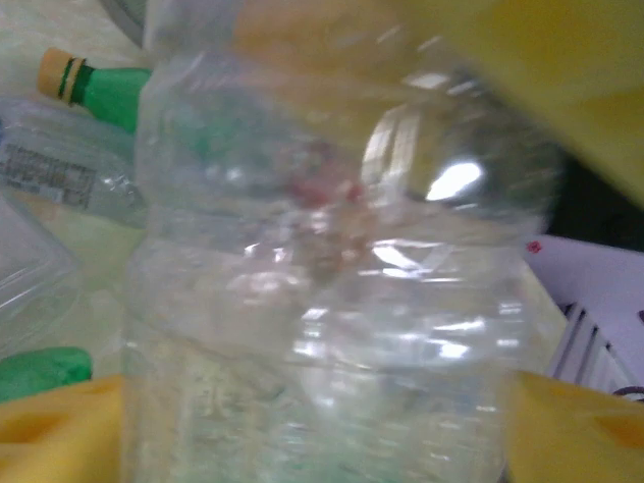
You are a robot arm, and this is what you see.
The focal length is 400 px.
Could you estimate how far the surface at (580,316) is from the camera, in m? The depth is 0.586 m.
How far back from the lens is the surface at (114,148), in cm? The camera is 22.4 cm from the surface at (114,148).
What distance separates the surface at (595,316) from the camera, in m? It's 0.594 m away.
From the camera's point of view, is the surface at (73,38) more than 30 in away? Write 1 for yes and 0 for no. 0
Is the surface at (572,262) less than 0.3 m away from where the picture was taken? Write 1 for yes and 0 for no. 0
